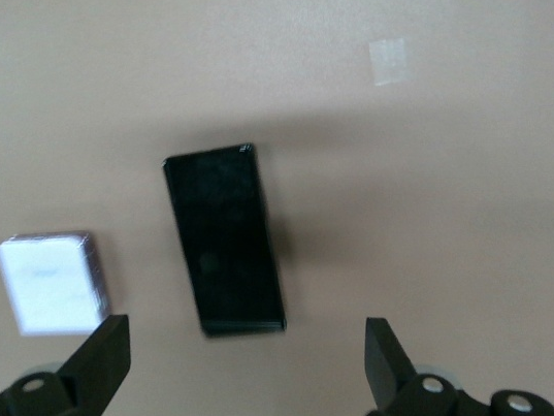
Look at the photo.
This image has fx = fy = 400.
Distance from the fingertips to the small squarish pale lilac-white phone at (52, 282): 0.244 m.
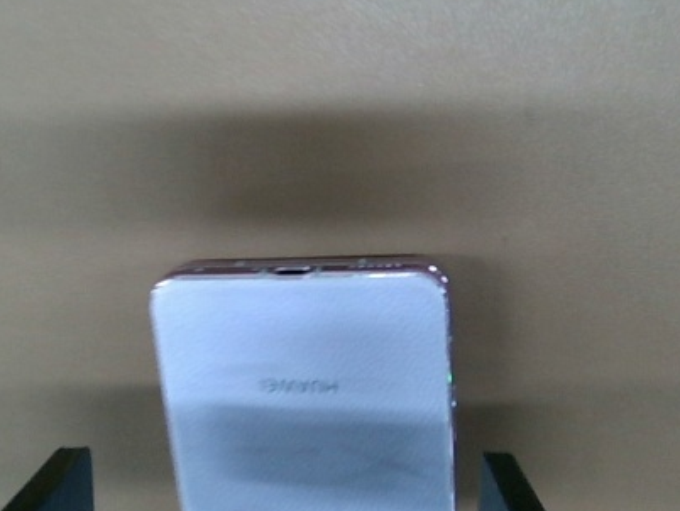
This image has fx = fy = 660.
Distance from the fingertips to the pale lilac-white phone at (303, 415): 0.013 m.
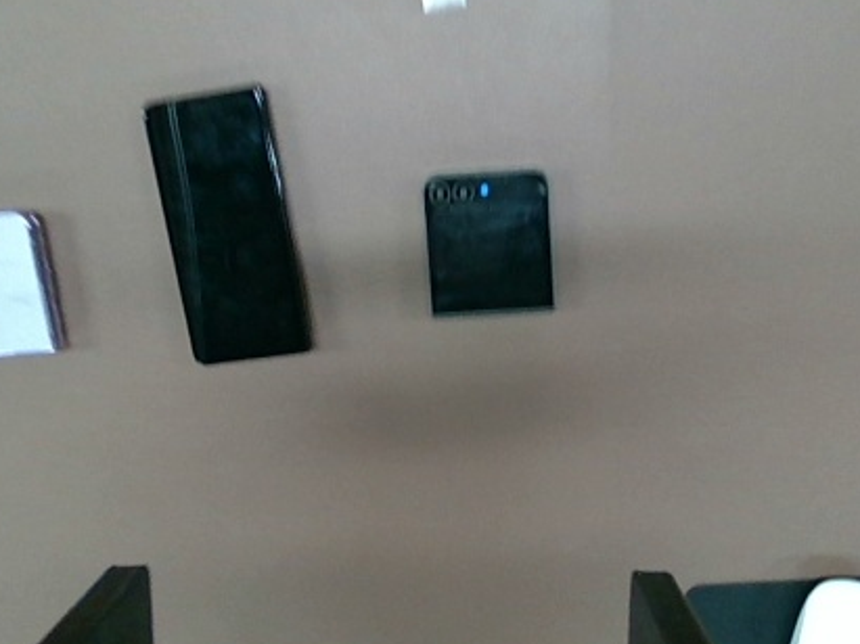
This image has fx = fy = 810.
Distance from the fingertips to the long black slab phone at (227, 222): 0.345 m.
